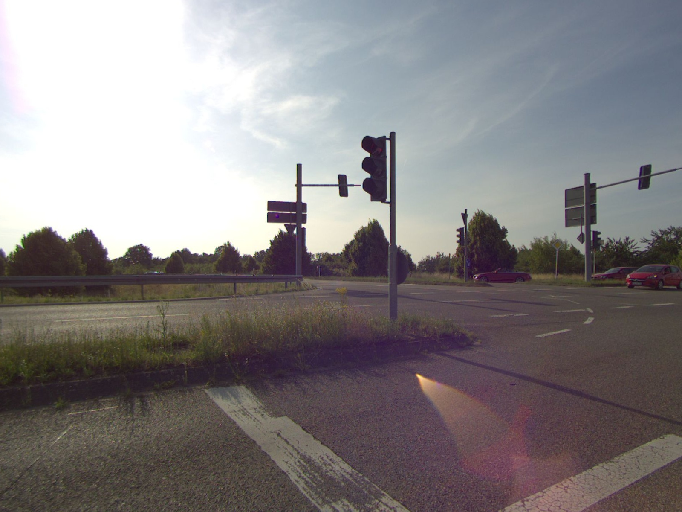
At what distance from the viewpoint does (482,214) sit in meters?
48.6

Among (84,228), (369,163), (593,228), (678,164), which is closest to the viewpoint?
(369,163)

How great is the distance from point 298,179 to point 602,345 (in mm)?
20620

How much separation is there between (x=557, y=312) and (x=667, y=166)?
765 inches

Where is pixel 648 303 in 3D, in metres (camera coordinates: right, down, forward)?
(10.73, 1.60, 15.26)

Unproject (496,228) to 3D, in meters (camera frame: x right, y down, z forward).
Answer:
(17.21, -2.90, 47.72)

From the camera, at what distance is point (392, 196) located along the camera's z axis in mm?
7932

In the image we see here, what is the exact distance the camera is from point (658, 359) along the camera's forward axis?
6.70 metres

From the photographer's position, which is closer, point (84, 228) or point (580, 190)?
point (580, 190)

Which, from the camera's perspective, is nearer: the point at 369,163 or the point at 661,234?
the point at 369,163

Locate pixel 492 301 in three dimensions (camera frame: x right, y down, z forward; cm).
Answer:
(528, 151, 1498)

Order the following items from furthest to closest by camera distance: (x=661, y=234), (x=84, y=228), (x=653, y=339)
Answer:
(x=661, y=234) → (x=84, y=228) → (x=653, y=339)

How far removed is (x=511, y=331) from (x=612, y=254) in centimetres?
7471

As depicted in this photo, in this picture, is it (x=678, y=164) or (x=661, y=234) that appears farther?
(x=661, y=234)

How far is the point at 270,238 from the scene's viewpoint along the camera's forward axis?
215 feet

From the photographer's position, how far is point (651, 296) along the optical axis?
1825 cm

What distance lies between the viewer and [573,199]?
101 feet

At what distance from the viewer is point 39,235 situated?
3593 centimetres

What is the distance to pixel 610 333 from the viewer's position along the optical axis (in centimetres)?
889

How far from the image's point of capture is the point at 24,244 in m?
35.6

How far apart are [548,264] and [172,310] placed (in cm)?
6107

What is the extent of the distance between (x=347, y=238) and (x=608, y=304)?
56874mm

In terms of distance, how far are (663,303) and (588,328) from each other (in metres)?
8.51
